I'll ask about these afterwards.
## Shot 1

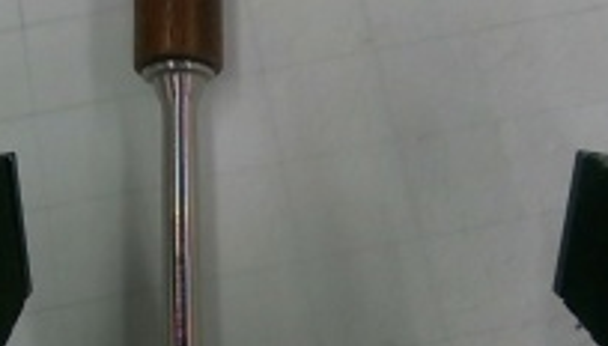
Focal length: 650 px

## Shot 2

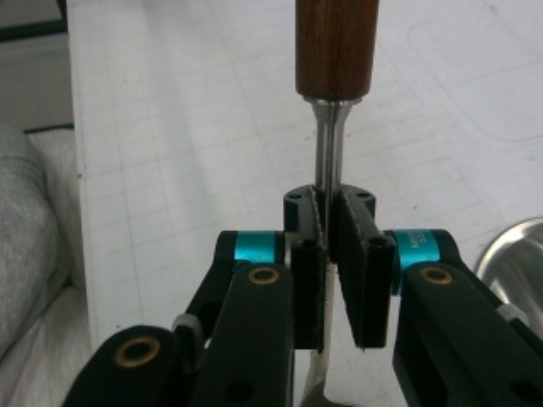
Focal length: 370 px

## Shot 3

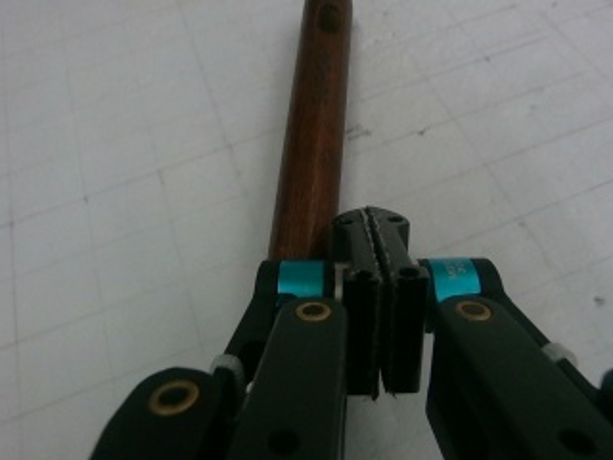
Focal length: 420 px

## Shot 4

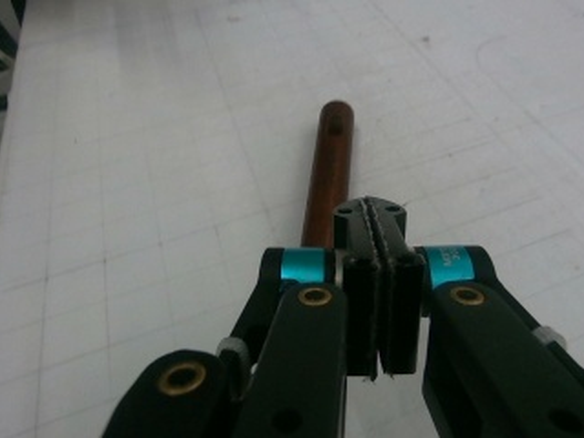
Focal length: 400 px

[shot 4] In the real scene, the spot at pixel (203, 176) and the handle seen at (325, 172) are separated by 64 millimeters, point to point.
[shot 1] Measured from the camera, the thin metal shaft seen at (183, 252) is 118 millimeters away.
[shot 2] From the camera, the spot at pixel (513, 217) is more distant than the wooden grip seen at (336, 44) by 137 millimeters.
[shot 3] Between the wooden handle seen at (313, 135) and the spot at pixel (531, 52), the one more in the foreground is the wooden handle seen at (313, 135).
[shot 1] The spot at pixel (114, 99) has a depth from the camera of 130 millimeters.
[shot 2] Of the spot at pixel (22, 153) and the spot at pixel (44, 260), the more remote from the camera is the spot at pixel (22, 153).
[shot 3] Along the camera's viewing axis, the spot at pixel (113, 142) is 144 millimeters out.
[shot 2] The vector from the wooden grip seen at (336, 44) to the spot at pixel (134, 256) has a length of 177 millimeters.
